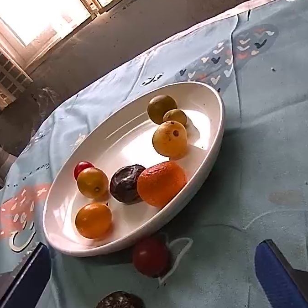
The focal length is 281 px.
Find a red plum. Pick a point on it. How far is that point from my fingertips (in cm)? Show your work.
Where the fingertips would meet: pixel (157, 245), depth ≈ 12.9 cm
Red plum: pixel (151, 256), depth ≈ 21.1 cm
Forward = object depth − fingertip depth = 21.1 − 12.9 = 8.2 cm
Right of the fingertips ≈ -0.4 cm
Down from the fingertips ≈ 3.2 cm
Total distance = √(forward² + right² + down²) = √(8.2² + (-0.4)² + 3.2²) = 8.8 cm
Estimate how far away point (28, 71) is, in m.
1.211
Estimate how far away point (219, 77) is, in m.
0.344
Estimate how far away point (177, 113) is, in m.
0.322
